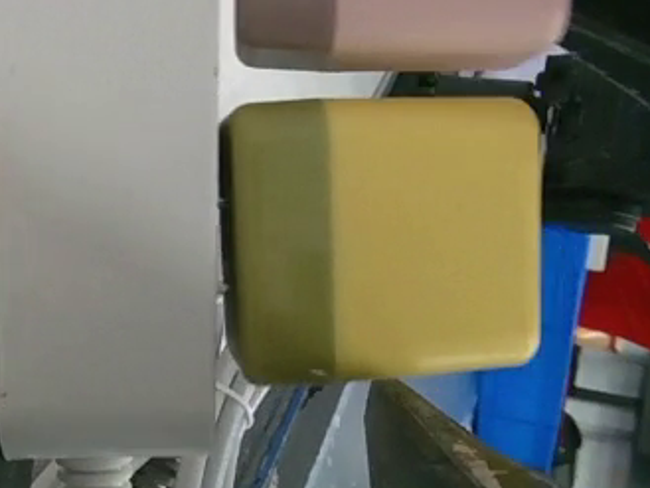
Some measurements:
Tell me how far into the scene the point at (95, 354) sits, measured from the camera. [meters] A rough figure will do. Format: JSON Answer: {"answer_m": 0.11}
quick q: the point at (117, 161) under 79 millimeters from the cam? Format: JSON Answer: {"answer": false}
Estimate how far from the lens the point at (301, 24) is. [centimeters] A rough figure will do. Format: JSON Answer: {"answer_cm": 12}
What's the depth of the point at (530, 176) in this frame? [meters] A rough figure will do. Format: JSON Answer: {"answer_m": 0.13}
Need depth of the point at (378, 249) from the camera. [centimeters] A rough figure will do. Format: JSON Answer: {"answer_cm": 12}
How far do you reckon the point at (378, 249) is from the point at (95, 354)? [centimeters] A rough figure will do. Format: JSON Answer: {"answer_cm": 4}
